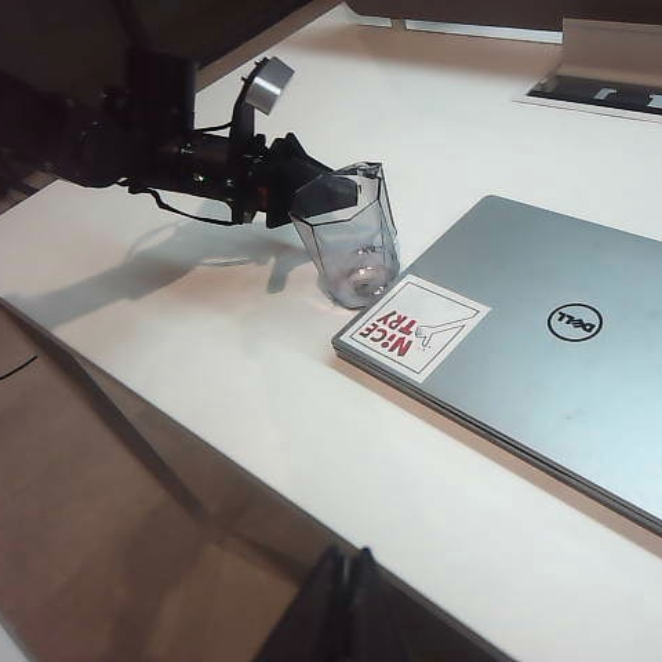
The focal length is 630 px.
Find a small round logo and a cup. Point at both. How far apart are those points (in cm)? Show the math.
Small round logo: at (574, 323), depth ≈ 47.7 cm
Cup: at (341, 214), depth ≈ 53.9 cm
Gap across the image ≈ 20.7 cm
Depth gap = 53.9 - 47.7 = 6.2 cm
Distance = √(gap across the image² + depth gap²) = √(20.7² + 6.2²) = 21.6 cm
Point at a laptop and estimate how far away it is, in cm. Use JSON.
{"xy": [654, 371], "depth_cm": 43.2}
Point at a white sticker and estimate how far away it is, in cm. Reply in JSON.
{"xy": [421, 320], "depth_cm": 51.2}
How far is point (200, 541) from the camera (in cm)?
134.8
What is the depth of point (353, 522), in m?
0.419
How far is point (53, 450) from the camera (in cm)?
162.3
